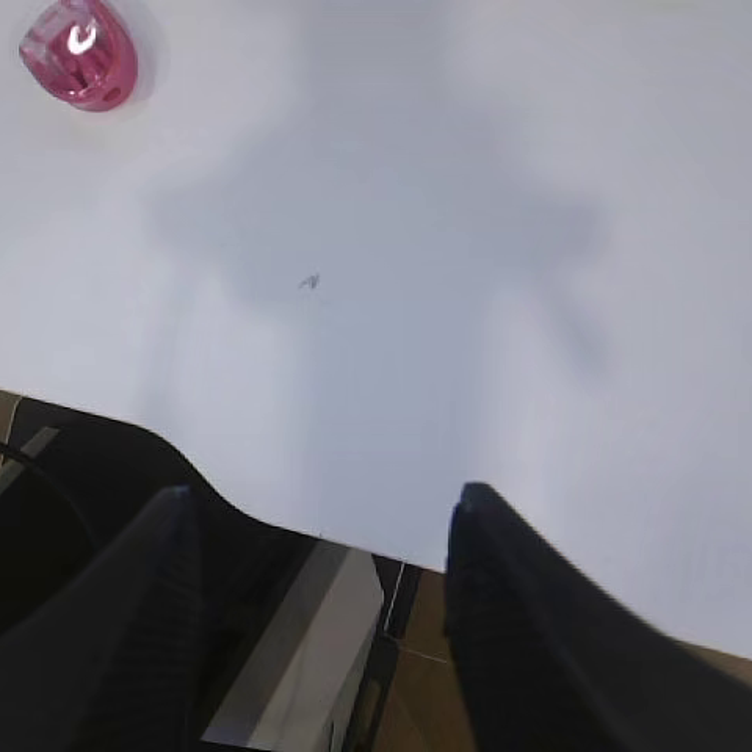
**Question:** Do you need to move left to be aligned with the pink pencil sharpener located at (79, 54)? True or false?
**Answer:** true

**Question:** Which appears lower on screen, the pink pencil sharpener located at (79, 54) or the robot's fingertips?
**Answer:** The robot's fingertips are lower in the photo.

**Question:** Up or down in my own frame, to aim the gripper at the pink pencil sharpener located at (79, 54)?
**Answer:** Go up.

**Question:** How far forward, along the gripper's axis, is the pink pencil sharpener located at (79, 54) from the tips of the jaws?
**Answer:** About 0.207 meters along the axis.

